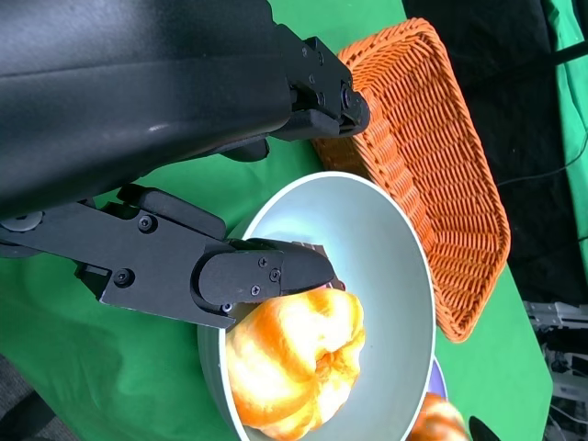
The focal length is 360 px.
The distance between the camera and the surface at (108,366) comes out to 23.2 cm.
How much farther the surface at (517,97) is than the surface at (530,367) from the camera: 9.8 cm.
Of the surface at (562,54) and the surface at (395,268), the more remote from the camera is the surface at (562,54).
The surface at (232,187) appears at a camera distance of 31.1 cm.
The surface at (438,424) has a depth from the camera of 31.1 cm.
